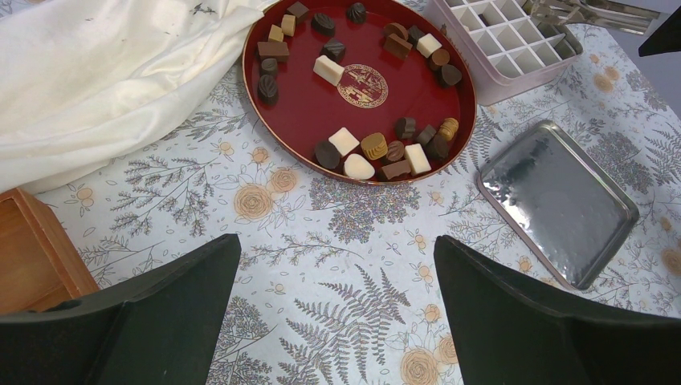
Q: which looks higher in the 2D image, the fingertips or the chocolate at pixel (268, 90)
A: the chocolate at pixel (268, 90)
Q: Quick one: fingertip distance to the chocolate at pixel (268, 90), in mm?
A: 296 millimetres
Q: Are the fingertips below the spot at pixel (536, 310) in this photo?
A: no
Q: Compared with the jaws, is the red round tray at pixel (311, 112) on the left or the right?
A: left
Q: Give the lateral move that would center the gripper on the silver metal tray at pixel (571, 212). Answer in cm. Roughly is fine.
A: 30 centimetres right
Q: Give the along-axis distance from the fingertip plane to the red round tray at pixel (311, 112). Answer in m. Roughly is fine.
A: 0.26 metres
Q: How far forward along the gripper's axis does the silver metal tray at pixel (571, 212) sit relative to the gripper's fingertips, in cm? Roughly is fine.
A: 19 centimetres
